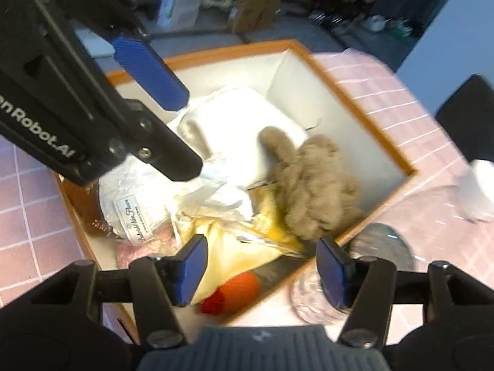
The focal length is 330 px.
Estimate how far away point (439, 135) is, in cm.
59.6
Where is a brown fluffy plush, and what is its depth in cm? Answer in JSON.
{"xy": [316, 199], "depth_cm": 24.4}
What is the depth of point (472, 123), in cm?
59.3
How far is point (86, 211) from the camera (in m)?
0.270
